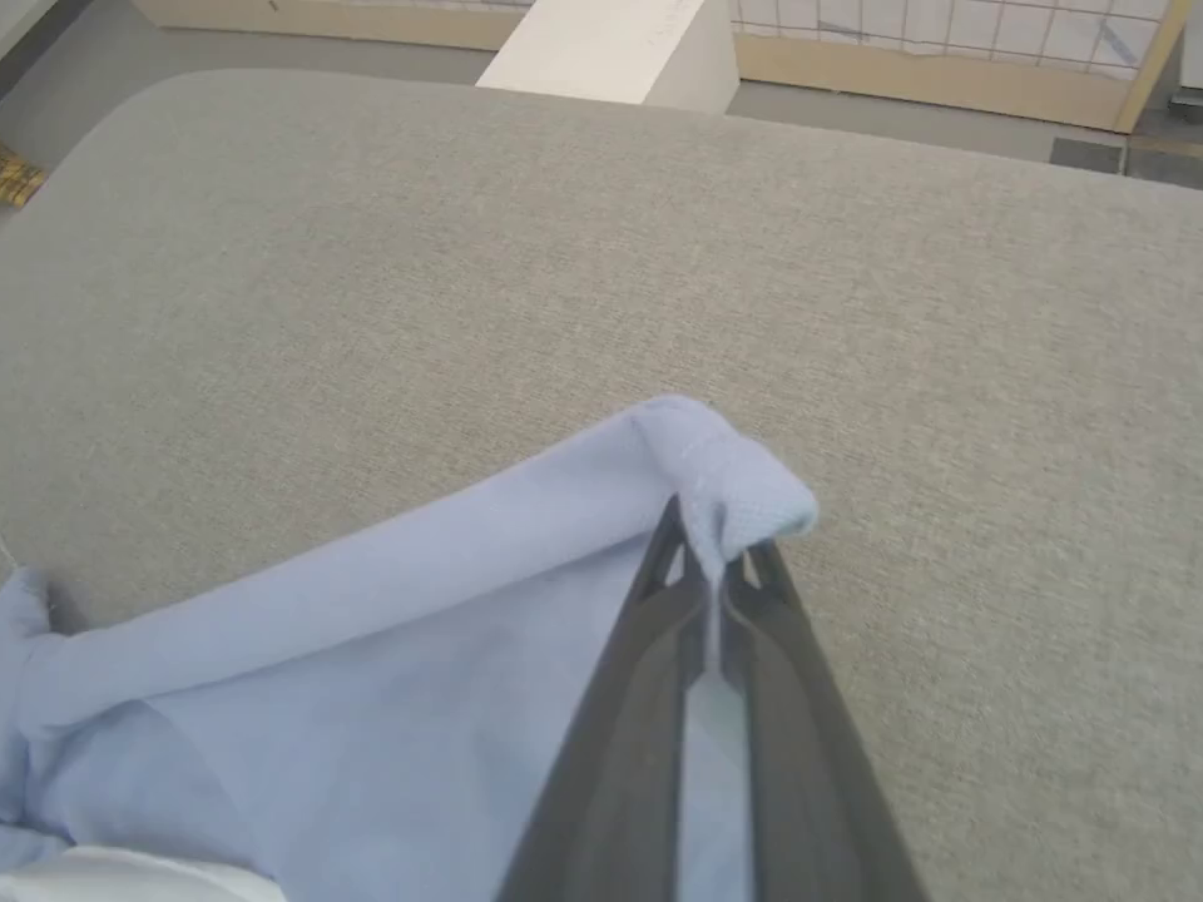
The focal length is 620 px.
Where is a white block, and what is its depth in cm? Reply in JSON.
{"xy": [617, 50], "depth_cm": 67.6}
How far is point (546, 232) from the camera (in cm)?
27.7
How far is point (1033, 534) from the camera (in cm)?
19.0
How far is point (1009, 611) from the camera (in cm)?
18.2
